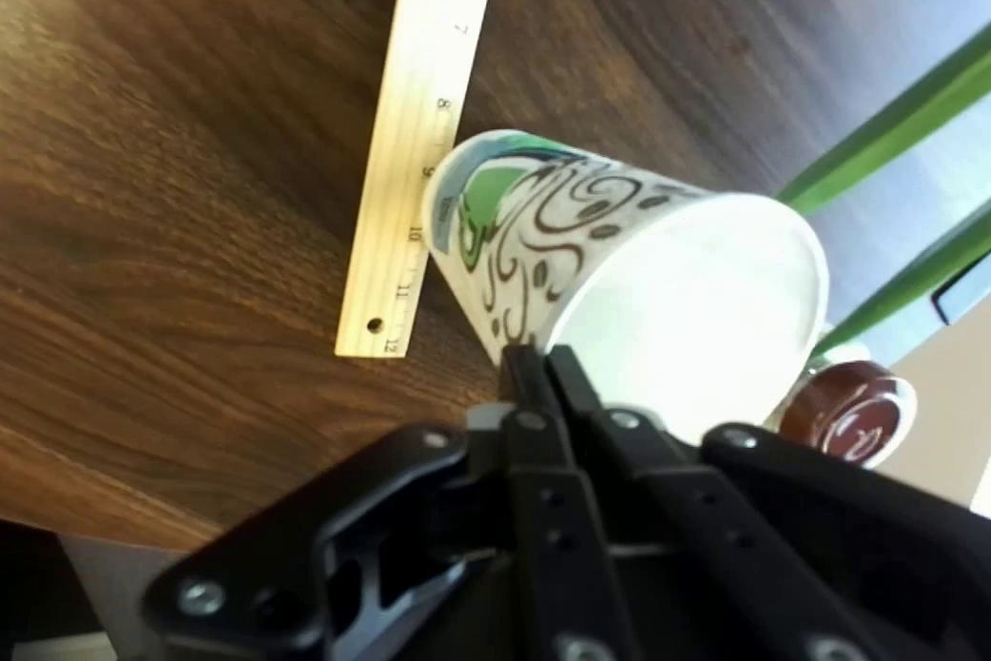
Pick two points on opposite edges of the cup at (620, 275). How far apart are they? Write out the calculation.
Real size ≈ 13.6 cm
Edge pixels: (425, 195), (809, 353)
Apparent size = √((809 − 425)² + (353 − 195)²) = 415 px
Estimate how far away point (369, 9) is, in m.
0.234
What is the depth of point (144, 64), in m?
0.225
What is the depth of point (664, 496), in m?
0.099
